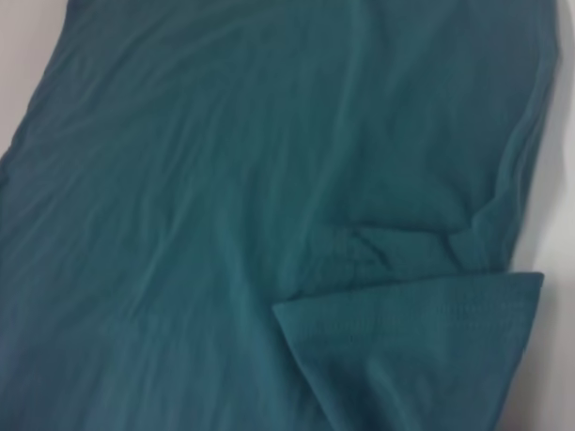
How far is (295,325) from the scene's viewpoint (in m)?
0.28

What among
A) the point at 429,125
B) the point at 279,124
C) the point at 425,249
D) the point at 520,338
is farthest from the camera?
the point at 279,124

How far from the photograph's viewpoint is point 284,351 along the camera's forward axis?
276mm

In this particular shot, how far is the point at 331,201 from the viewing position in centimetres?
30.9

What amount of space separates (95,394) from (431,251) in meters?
0.22

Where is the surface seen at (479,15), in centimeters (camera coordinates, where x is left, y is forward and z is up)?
(-10.7, 31.9, 11.1)

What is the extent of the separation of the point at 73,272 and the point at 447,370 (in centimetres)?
29.0

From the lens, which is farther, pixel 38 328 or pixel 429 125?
pixel 38 328

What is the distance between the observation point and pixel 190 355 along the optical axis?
1.022 feet

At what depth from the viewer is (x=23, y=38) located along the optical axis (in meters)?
0.76

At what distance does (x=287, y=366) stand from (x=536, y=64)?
192 mm

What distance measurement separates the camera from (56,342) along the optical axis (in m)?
0.39

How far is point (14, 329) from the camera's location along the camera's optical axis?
0.42 meters

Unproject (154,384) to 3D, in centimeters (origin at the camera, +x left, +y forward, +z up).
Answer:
(7.3, 31.6, -9.3)

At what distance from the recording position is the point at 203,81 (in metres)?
0.45

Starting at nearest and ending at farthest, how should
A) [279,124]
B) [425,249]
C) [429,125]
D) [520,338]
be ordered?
1. [520,338]
2. [425,249]
3. [429,125]
4. [279,124]

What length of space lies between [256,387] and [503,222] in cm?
13.7

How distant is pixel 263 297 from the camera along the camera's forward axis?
0.30 m

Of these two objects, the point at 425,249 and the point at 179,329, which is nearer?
the point at 425,249

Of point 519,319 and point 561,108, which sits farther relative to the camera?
point 561,108

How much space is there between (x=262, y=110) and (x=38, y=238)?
22.3 cm

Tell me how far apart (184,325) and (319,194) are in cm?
10.7

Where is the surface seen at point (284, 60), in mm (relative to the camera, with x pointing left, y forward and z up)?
(2, 404, 110)
